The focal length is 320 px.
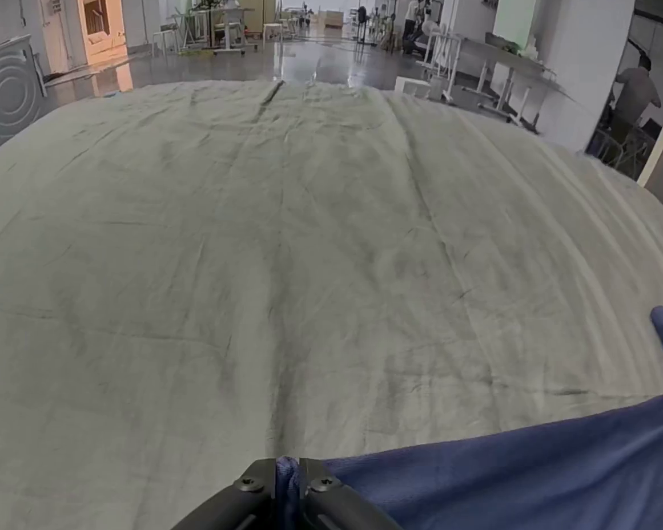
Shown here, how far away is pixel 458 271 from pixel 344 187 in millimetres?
146

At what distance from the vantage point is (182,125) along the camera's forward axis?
45.6cm

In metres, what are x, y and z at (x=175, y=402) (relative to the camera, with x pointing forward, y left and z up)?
(0.154, 0.086, -0.075)

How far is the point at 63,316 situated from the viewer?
0.592ft

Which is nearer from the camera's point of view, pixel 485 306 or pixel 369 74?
pixel 485 306

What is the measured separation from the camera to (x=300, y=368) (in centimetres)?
18.2

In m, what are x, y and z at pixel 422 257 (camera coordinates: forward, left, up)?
(0.274, -0.078, 0.008)

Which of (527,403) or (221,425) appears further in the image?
(527,403)

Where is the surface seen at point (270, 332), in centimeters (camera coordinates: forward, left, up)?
(19.7, 3.8, -4.2)

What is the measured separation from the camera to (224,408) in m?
0.16

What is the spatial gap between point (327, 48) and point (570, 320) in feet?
19.60

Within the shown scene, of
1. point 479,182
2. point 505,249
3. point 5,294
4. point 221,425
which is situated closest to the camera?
point 221,425

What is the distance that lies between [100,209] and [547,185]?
65.2cm

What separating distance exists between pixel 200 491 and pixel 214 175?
1.004 feet

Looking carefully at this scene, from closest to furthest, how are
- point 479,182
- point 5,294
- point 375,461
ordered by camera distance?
point 375,461
point 5,294
point 479,182

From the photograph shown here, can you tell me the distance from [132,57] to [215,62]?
7.954ft

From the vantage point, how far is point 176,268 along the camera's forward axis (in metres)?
0.23

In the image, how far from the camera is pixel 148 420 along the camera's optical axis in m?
0.14

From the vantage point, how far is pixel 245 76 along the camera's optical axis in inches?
122.57

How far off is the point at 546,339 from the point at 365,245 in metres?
0.17

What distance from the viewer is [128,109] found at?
21.62 inches

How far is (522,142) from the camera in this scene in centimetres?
66.1

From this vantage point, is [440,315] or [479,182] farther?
[479,182]
